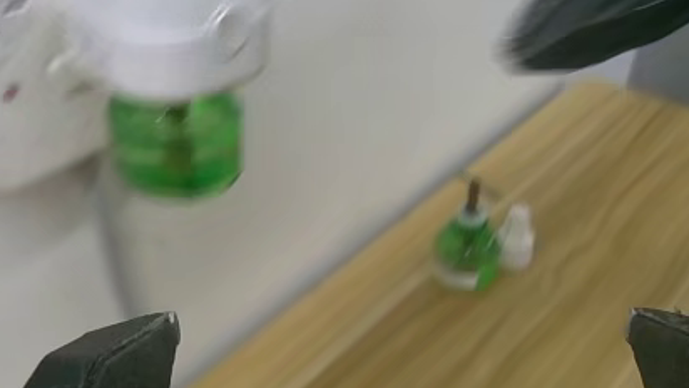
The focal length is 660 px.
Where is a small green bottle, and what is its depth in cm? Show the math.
Pixel: (469, 248)
Edge pixels: (438, 235), (494, 235)
Span in the image = 494 - 438 = 56 px
Physical span ≈ 3.6 cm
Distance from the camera = focal length * physical span / span in the image = 660 * 3.6 / 56 = 42.4 cm
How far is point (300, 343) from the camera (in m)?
0.407
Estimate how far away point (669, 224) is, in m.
0.475
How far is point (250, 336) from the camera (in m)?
0.415
